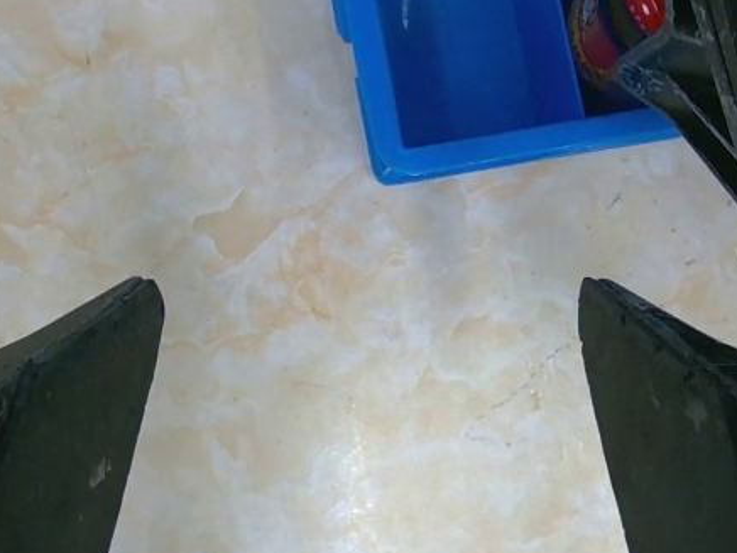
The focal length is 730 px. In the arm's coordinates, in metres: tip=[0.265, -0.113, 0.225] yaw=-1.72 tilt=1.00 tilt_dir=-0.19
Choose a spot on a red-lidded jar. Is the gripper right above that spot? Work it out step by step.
Red-lidded jar: at (616, 9)
Going straight down, the gripper lands at: (335, 294)
Offset right in the picture ≈ 0.099 m
Offset up in the picture ≈ 0.106 m
Picture right, in the arm's axes = (cos(yaw), sin(yaw)) = (cos(-1.72), sin(-1.72)) = (-0.149, -0.989)
Picture up, in the arm's axes = (-sin(yaw), cos(yaw)) = (0.989, -0.149)
Move = offset right * picture right + offset up * picture up = 0.099 * (-0.149, -0.989) + 0.106 * (0.989, -0.149) = (0.090, -0.114) m
Goal = tip + move = (0.265, -0.113) + (0.090, -0.114) = (0.355, -0.227) m
Distance to move = sqrt(0.090^2 + (-0.114)^2) = 0.145 m
Lined up (within 0.02 m)? 0.145 >= 0.02, so no
